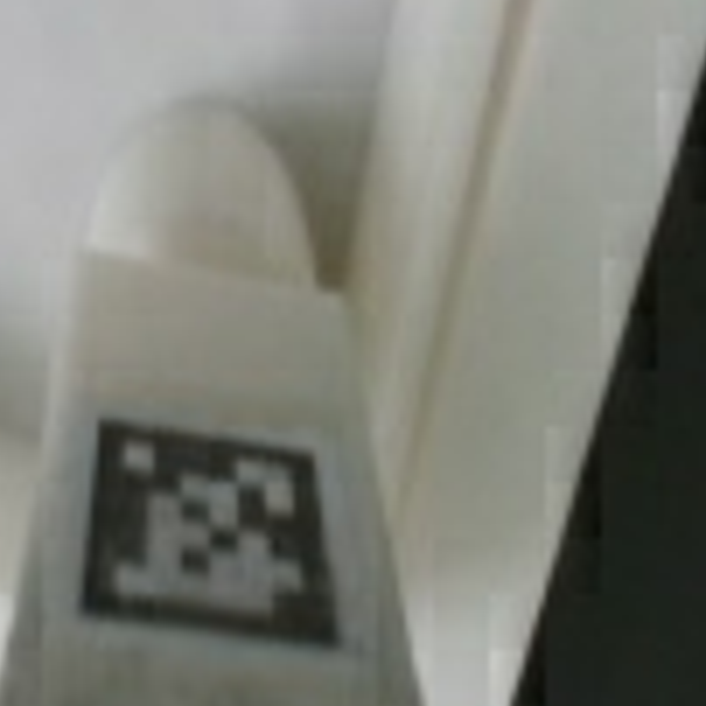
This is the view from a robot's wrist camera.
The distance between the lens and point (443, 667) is 15 centimeters.
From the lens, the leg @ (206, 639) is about 8 centimeters away.
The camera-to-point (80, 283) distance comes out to 12 centimeters.
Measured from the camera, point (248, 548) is 9 centimeters away.
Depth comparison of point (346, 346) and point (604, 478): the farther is point (604, 478).
